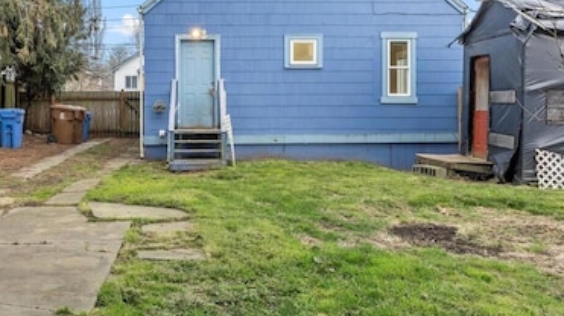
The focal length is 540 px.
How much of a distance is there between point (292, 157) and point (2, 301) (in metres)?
8.61

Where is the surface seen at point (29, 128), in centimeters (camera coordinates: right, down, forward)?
(-826, -95, 1687)

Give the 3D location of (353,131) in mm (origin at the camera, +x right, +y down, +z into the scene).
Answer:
(1431, -561, 11449)

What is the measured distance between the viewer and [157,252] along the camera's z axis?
416 cm

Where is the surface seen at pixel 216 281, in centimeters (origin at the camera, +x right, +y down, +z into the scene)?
(-44, 81, 362)

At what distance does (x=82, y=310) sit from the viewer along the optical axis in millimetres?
2866

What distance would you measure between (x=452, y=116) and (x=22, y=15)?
10001mm

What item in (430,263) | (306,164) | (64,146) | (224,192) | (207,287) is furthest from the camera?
(64,146)

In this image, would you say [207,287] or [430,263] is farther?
[430,263]

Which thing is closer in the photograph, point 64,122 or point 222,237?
point 222,237

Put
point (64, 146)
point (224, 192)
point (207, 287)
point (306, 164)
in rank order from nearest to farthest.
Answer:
point (207, 287) < point (224, 192) < point (306, 164) < point (64, 146)

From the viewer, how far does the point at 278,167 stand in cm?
977

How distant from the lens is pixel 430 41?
455 inches

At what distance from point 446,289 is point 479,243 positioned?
63.7 inches

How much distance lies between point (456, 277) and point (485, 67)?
7.87m

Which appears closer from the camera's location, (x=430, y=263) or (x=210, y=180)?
(x=430, y=263)

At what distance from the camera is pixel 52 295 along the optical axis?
3.06 metres

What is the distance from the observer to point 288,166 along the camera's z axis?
32.8 feet

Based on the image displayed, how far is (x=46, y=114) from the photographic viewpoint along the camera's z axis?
16913 millimetres

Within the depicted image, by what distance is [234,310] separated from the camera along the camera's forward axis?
3181 mm

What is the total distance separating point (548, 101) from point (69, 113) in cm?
1093

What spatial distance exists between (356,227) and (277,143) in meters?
5.90

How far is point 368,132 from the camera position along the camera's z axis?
37.8ft
